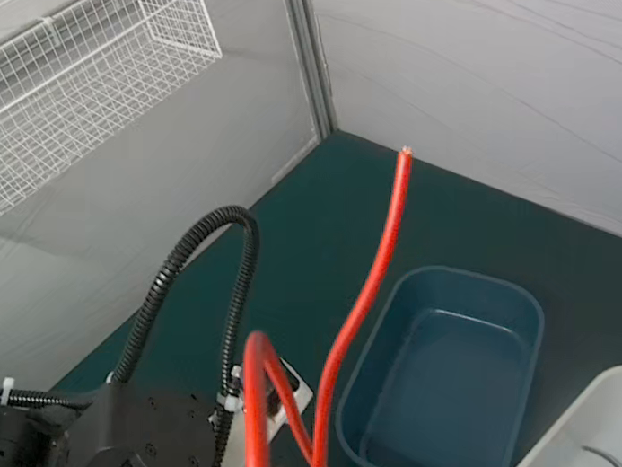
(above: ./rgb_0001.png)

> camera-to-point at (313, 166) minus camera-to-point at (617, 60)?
35.8 centimetres.
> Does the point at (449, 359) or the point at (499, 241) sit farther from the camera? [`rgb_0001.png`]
The point at (499, 241).
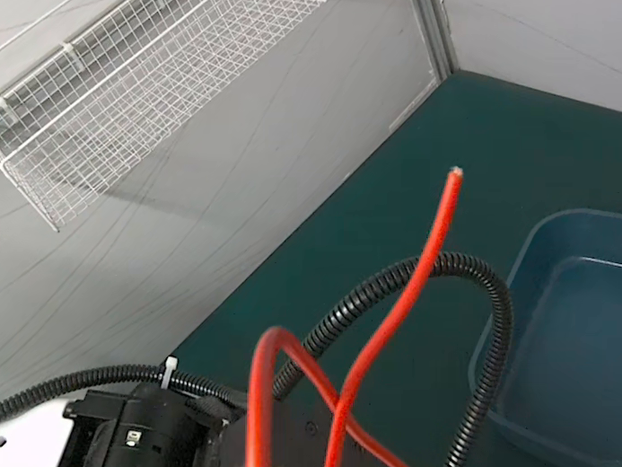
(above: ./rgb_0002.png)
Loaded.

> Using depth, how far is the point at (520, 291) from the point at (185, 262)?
43.9 centimetres.
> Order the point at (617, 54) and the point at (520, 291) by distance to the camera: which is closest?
The point at (520, 291).
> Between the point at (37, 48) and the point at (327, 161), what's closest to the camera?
The point at (37, 48).
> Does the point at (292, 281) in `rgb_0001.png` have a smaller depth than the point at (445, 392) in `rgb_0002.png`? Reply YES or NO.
NO.
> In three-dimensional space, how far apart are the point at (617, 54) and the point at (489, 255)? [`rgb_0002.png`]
29.1 centimetres.
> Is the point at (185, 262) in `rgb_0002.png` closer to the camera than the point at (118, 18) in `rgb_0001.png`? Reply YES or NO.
NO.
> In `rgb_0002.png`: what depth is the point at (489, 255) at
76.4 centimetres.
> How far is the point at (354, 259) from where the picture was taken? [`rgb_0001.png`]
86.9 centimetres.
